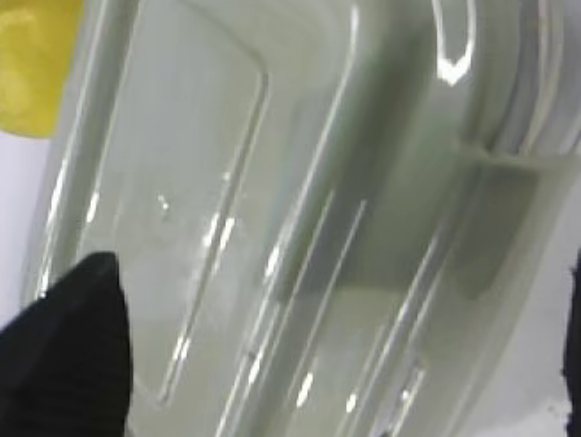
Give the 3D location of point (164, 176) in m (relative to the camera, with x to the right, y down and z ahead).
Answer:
(-0.022, -0.008, 0.157)

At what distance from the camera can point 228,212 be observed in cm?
14.3

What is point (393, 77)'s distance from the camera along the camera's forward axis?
4.52 inches

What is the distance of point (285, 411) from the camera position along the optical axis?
14.2cm

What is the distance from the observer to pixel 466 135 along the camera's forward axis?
112mm

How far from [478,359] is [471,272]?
0.024m

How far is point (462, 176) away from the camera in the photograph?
11.5cm

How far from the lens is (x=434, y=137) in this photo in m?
0.114

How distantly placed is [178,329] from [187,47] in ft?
0.162

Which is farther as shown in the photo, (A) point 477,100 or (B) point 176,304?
(B) point 176,304

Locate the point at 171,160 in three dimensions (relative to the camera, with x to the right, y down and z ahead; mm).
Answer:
(-21, -10, 155)

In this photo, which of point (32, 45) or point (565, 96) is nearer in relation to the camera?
point (565, 96)

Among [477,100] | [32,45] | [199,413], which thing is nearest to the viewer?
[477,100]

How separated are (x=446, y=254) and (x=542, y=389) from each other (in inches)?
2.75

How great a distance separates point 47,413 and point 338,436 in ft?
0.174

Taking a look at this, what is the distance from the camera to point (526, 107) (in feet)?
0.376

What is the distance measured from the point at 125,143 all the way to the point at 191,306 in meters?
0.035

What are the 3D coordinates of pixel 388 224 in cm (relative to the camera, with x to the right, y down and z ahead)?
(1.4, 0.1, 12.2)

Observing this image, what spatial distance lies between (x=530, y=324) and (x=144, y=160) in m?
0.084

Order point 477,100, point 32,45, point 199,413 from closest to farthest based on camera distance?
point 477,100
point 199,413
point 32,45

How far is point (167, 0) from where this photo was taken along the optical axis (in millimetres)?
151

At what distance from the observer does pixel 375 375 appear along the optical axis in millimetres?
131

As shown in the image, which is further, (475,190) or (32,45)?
(32,45)
